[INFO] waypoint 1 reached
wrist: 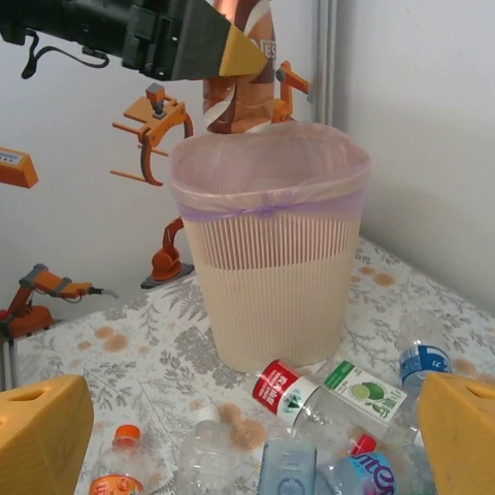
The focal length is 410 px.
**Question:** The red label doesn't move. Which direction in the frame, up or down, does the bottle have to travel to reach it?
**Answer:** down

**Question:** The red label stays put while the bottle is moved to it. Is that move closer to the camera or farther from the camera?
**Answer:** farther

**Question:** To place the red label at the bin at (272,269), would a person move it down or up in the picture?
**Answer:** up

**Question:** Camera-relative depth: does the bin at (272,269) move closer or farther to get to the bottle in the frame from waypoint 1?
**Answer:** closer

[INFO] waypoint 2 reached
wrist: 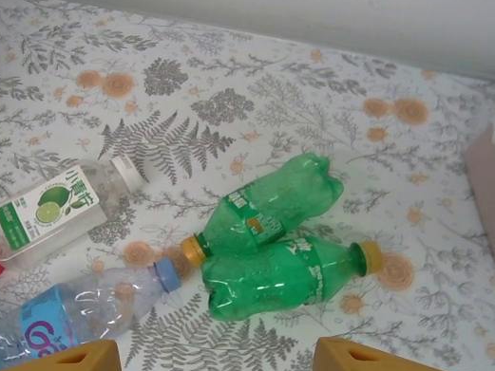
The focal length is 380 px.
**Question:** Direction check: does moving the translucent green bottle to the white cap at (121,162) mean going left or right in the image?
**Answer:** left

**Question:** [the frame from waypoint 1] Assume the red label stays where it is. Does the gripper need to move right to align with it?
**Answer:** Yes

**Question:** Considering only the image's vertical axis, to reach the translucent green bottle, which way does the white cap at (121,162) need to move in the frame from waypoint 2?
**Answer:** down

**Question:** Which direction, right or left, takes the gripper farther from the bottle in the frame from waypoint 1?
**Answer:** right

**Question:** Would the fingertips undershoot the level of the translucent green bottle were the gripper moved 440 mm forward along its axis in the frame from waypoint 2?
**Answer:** No

